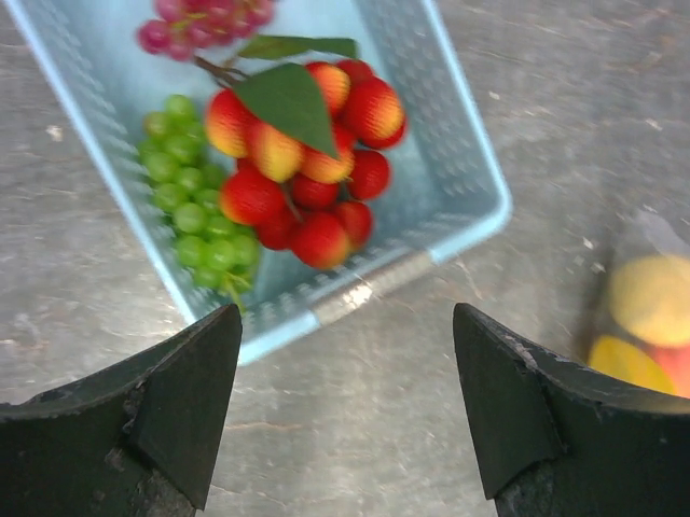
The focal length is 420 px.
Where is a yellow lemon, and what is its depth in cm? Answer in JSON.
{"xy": [650, 288], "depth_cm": 34.3}
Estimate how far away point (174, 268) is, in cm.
24.0
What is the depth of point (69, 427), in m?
0.058
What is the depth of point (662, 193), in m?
0.393
